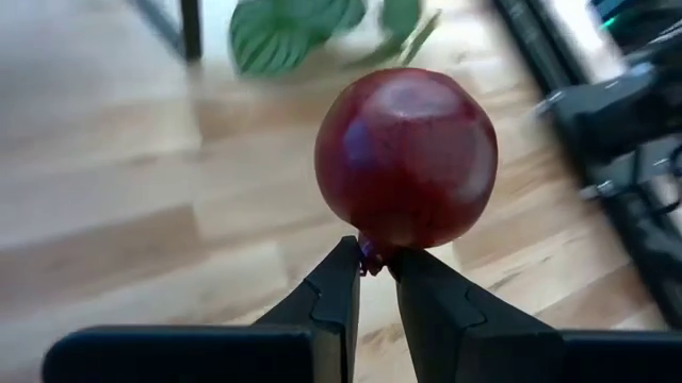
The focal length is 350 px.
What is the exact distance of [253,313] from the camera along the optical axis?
0.785ft

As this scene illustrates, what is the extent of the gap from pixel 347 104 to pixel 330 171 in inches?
0.64

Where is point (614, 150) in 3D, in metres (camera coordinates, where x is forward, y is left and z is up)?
(0.367, -0.292, 0.047)

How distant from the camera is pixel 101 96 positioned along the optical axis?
9.98 inches

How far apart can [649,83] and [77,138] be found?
0.490 meters

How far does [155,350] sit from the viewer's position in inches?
1.37

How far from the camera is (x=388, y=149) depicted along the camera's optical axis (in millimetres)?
76

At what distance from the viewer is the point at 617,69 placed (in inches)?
18.41

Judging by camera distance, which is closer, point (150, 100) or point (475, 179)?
point (475, 179)

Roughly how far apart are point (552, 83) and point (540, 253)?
20.7cm

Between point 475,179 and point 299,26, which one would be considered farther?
point 299,26

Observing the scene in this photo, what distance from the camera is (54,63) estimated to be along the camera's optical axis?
25.1cm

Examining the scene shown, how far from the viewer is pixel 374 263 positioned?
0.095 metres

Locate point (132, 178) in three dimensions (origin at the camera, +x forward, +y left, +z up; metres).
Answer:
(0.243, 0.149, 0.012)

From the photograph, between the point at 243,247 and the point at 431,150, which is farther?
the point at 243,247

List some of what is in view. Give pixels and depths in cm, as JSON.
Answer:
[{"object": "dark red fruit", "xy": [406, 157], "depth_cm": 7.5}]

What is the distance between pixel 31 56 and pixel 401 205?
309mm

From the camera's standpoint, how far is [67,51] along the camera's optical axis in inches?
10.07
